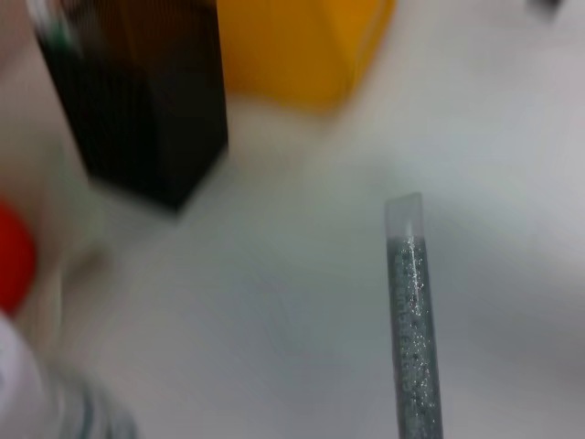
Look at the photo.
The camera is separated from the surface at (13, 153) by 0.359 m.
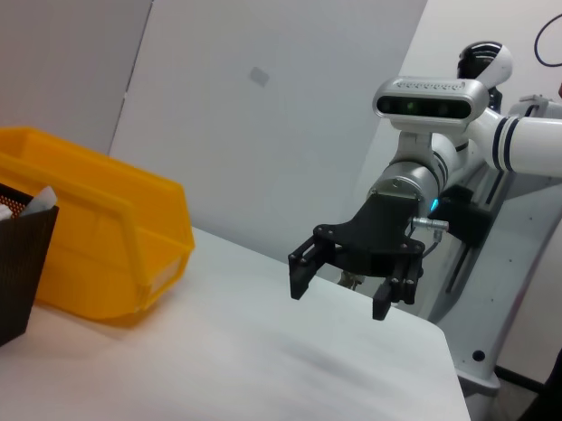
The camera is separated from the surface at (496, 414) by 2.436 m.
